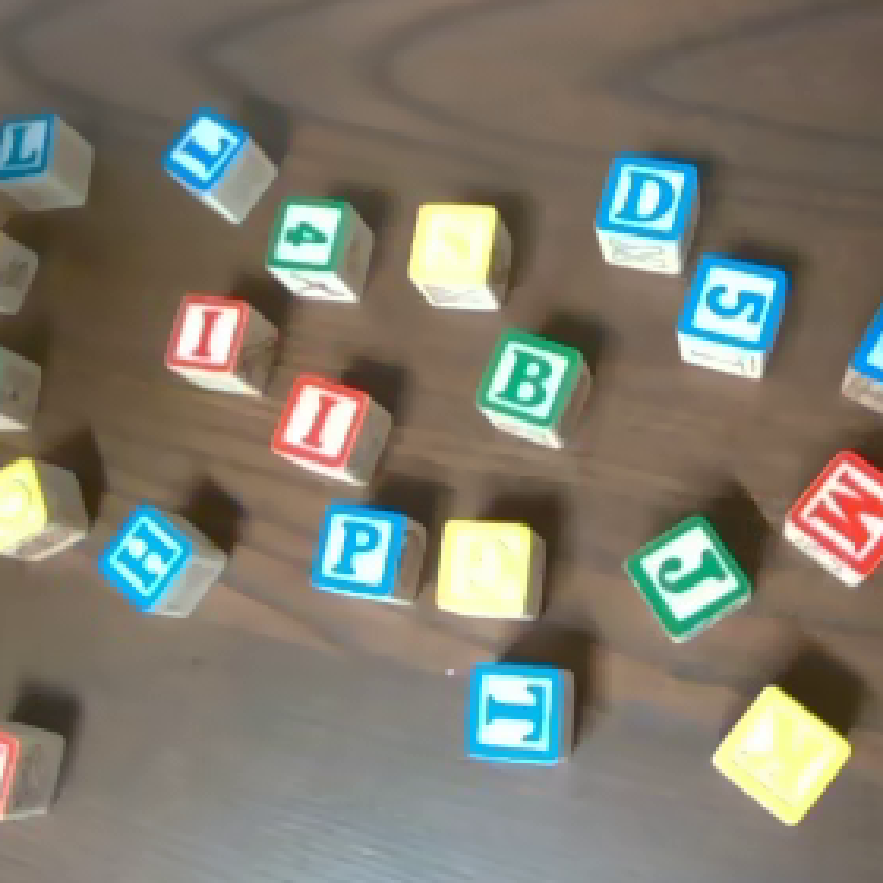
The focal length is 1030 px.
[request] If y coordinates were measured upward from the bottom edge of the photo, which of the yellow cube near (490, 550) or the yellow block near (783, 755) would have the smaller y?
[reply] The yellow block
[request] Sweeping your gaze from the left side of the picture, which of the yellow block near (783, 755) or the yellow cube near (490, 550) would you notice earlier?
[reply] The yellow cube
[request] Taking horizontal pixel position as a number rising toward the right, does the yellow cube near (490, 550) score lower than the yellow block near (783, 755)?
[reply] Yes
